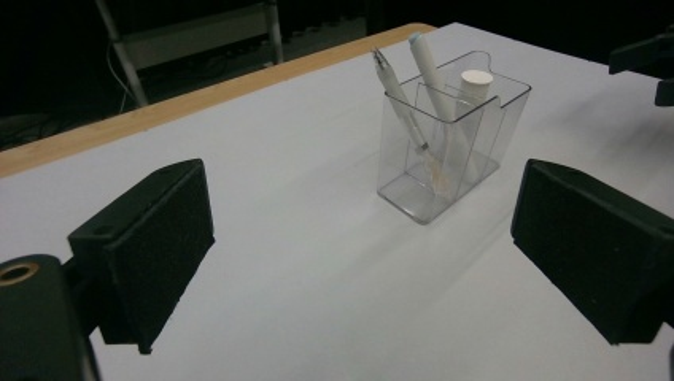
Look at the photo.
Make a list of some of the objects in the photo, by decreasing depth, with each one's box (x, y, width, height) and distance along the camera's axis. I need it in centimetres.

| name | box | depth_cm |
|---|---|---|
| clear plastic pen holder | [377, 51, 154, 173] | 25.8 |
| white marker | [409, 33, 71, 150] | 25.2 |
| white pen | [372, 48, 57, 103] | 24.6 |

